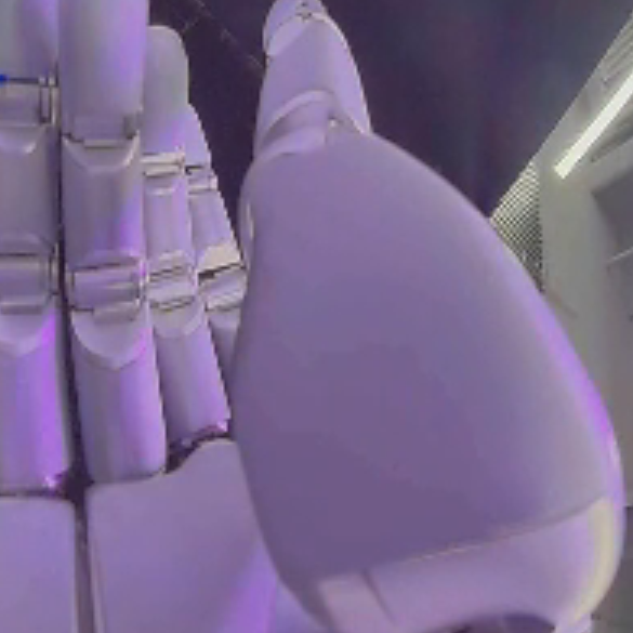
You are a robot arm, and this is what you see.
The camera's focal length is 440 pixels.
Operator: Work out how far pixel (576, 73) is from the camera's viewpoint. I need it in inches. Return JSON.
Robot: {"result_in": 42.3}
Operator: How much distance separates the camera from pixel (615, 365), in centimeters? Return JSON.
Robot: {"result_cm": 214.8}
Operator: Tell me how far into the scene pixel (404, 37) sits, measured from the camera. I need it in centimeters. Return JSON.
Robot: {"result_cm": 100.3}
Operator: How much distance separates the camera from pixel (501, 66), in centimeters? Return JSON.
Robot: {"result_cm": 105.8}
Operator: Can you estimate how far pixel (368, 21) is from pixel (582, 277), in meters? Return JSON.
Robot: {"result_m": 1.733}
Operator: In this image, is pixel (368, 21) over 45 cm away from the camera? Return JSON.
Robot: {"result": true}
